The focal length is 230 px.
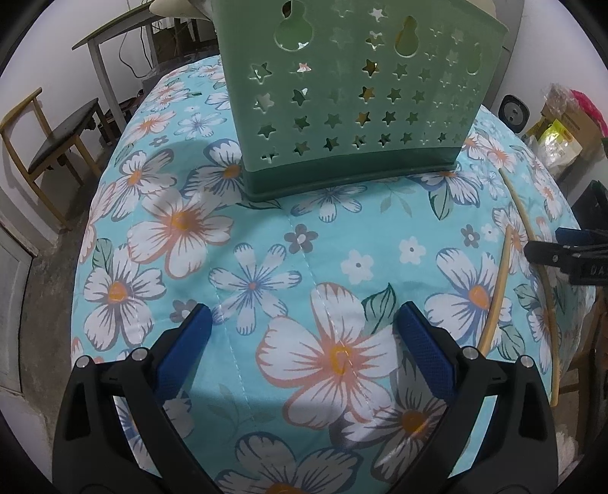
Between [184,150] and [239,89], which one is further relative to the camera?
[184,150]

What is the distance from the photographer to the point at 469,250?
0.125 m

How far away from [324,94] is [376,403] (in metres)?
0.148

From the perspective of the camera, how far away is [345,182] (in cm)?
14.8

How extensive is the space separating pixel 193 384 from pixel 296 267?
0.078 metres

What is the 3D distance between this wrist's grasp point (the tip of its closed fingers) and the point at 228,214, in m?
0.068

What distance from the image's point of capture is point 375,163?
0.148 m

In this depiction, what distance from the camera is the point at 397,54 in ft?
0.272

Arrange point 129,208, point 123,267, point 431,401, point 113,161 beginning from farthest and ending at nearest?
point 113,161 → point 129,208 → point 123,267 → point 431,401

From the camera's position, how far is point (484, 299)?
4.20 inches

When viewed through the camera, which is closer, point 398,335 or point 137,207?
point 398,335

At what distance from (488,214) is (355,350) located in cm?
14.9

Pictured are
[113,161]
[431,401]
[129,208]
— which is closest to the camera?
[431,401]

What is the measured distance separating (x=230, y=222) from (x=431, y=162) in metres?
0.156

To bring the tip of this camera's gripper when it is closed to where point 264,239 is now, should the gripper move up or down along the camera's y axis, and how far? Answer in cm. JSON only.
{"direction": "up", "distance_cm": 3.6}

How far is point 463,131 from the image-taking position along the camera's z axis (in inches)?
5.53

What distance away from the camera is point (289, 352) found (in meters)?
0.096

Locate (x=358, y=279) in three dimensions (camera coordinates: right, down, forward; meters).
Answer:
(0.026, 0.019, 0.114)

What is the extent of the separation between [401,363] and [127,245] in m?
0.166

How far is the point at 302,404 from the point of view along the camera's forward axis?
84 mm

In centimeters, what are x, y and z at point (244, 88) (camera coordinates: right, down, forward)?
(-2.8, -6.9, 8.6)

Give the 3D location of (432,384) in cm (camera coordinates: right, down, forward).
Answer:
(4.7, 5.3, 6.6)

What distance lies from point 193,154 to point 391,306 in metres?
0.176

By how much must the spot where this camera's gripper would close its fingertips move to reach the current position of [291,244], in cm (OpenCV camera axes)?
(-0.7, -3.4, -0.7)

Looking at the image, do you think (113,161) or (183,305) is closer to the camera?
(183,305)

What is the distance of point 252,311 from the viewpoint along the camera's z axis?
0.105 meters

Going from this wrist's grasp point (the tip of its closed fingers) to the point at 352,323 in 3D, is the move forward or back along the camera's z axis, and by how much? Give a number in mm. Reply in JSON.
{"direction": "back", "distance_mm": 27}
